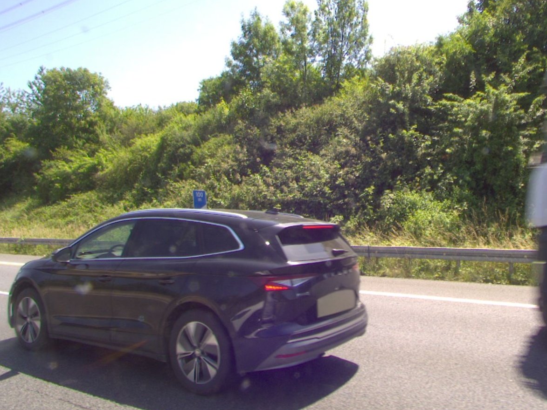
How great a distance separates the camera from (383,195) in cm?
1699

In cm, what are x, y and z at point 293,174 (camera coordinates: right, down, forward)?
(89, -123, 1969)

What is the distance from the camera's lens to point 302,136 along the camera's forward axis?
2158 cm

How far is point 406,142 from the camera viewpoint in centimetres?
1724

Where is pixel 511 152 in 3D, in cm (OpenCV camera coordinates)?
(803, -172, 1484)

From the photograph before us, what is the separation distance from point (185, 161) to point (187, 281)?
76.2 ft

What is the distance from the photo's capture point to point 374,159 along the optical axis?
1781 cm

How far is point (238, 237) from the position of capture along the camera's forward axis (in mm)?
4275

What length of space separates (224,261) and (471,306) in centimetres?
558

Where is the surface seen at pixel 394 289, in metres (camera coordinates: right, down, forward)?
(2.75, 1.82, 10.09)

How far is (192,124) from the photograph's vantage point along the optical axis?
29.7 metres

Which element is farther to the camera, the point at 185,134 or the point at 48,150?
the point at 48,150

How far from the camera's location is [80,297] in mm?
4895

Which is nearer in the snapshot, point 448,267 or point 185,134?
point 448,267

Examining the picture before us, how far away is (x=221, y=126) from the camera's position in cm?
2679

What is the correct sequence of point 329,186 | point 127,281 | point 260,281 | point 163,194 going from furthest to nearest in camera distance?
point 163,194 → point 329,186 → point 127,281 → point 260,281

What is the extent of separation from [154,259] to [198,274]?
683 millimetres

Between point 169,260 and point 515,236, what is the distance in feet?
41.0

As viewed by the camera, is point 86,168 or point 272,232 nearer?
point 272,232

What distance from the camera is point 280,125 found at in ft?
75.1

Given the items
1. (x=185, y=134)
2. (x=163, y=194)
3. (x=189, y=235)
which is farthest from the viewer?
(x=185, y=134)

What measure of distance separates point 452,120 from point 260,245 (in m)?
16.0

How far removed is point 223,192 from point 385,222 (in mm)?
8418
